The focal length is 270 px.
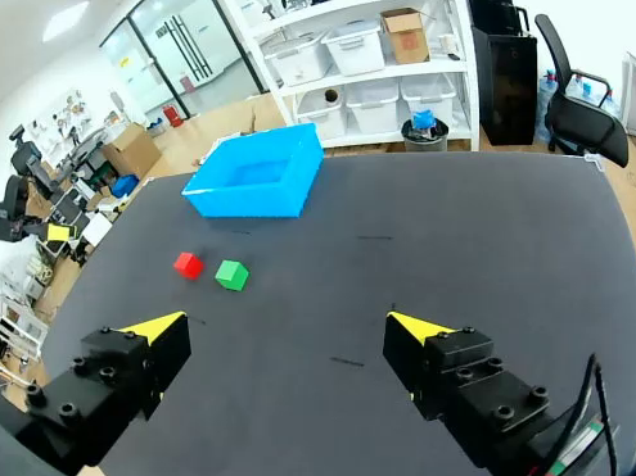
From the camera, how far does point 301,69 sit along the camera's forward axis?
4.109ft

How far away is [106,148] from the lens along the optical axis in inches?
102.18

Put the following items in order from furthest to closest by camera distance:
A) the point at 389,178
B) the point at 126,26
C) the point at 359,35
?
the point at 126,26 > the point at 359,35 > the point at 389,178

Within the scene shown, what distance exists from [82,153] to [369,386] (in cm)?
456.1

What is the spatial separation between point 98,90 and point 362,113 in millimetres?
4594

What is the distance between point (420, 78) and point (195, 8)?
3144 millimetres

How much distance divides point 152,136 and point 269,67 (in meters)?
3.488

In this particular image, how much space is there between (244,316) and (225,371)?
78mm

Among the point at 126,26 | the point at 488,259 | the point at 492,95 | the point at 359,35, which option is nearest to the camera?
the point at 488,259

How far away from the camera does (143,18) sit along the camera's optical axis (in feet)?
7.710

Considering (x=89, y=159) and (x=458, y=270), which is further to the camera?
(x=89, y=159)

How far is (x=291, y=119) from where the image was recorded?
157.7 cm

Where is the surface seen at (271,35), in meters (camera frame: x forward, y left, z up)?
(1.499, 0.301, 1.423)

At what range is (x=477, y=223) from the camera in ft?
0.986

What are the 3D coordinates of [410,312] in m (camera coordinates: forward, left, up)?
(0.268, -0.098, -0.079)

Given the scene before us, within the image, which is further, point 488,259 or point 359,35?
point 359,35

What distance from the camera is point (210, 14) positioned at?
2.394m

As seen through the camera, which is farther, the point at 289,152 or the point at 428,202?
the point at 289,152

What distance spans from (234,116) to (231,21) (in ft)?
4.415

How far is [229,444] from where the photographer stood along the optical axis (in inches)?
8.76

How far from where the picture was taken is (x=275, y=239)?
0.403 metres

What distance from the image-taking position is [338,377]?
24.8cm

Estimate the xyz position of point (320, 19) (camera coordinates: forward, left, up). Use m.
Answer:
(1.336, -0.045, 1.402)
